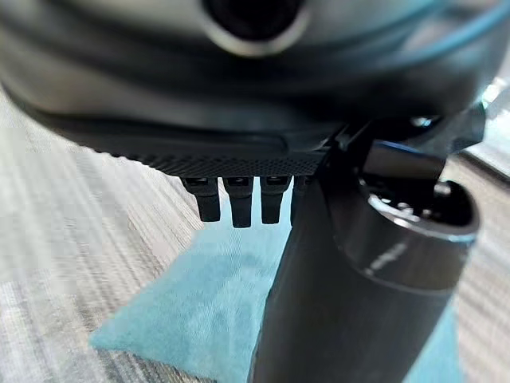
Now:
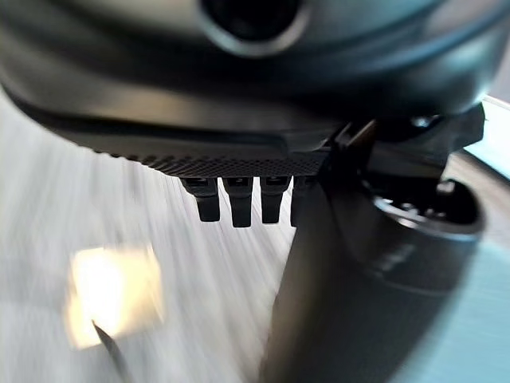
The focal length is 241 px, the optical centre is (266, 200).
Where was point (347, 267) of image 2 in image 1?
on the gripper
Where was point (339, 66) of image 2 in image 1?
on the gripper
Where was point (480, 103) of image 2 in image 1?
on the gripper
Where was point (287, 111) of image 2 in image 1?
on the gripper
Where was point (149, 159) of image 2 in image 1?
on the gripper
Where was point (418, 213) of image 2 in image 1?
on the gripper
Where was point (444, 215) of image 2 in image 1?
on the gripper
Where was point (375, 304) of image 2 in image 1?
on the gripper
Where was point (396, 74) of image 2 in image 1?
on the gripper
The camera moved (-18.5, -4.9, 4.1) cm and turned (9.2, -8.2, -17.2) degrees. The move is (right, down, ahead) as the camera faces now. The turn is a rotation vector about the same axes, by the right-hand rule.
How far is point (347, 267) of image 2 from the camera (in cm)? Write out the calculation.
Same point in image 1: it moves with the camera, so can't triangulate
Depth ≈ 6.9 cm
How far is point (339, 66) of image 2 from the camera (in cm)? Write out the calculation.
Same point in image 1: it moves with the camera, so can't triangulate
Depth ≈ 4.8 cm
